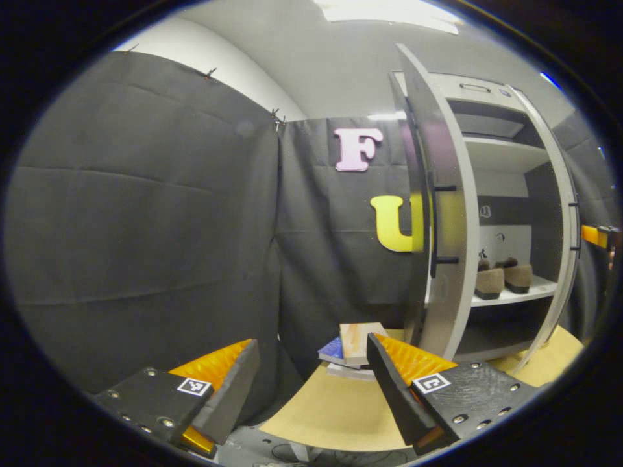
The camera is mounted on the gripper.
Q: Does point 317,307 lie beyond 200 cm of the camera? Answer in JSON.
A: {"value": false}
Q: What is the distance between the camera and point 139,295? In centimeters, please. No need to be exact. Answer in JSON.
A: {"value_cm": 46}
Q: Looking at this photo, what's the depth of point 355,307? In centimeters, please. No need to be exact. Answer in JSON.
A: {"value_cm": 100}
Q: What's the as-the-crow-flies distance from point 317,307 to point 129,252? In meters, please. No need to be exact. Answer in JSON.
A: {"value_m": 0.93}
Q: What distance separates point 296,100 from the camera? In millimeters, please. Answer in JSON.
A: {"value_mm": 2364}
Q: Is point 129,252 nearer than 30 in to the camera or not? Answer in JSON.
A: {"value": true}
